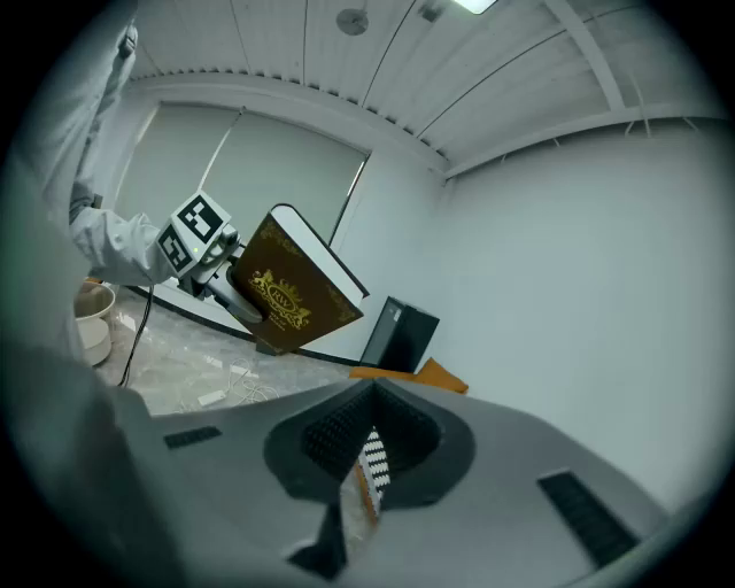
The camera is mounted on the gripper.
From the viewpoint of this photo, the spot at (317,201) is 1.71 m away.
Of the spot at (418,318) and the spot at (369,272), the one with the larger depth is the spot at (369,272).
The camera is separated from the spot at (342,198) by 1.77 m.
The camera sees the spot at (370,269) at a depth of 1.89 m.
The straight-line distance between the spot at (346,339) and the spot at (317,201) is 1.58 m.
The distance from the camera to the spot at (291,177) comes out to 1.59 m.
